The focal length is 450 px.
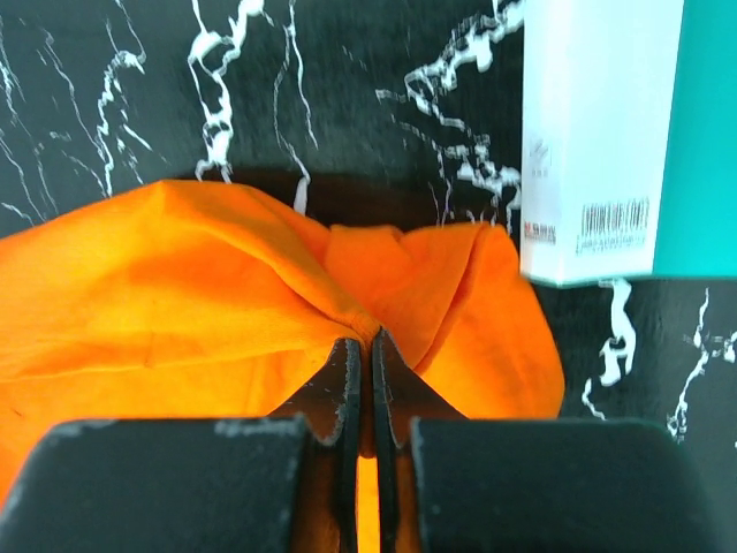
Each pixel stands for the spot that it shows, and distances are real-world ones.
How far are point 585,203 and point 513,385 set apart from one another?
0.084 metres

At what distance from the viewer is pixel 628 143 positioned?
163mm

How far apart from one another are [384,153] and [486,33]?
2.39 inches

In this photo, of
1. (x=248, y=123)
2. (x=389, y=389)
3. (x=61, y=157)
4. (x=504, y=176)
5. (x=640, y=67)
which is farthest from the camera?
(x=61, y=157)

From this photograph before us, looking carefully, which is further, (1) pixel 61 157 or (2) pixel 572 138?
(1) pixel 61 157

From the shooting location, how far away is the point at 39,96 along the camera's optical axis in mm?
240

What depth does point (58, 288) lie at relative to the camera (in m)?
0.223

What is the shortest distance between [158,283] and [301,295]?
0.245ft

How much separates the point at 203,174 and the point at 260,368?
103 millimetres

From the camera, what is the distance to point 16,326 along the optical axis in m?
0.226

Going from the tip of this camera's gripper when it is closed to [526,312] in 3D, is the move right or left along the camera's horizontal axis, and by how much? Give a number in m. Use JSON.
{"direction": "right", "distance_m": 0.070}

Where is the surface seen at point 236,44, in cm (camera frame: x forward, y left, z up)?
(19.9, 6.1, 10.5)

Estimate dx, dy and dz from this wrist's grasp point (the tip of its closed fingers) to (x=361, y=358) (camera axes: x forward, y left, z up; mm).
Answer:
(-34, 1, 0)

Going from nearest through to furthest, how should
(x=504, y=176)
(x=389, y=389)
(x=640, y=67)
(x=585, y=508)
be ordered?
(x=585, y=508)
(x=389, y=389)
(x=640, y=67)
(x=504, y=176)

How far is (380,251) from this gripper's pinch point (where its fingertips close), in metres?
0.060

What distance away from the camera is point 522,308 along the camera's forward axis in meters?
0.201

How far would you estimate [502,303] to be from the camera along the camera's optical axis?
0.199 m

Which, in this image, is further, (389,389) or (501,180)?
(501,180)

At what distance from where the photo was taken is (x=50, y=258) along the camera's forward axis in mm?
223

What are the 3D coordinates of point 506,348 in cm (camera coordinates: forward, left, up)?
(20.1, -5.9, -3.0)

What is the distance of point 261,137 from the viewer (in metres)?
0.211

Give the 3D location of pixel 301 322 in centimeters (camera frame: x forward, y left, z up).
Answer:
(18.1, 2.9, -1.6)

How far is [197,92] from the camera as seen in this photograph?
21.3 cm

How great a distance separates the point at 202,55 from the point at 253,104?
3.2 cm

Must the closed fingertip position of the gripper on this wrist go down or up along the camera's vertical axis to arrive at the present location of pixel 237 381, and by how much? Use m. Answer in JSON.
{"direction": "down", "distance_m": 0.032}

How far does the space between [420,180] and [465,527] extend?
179 mm
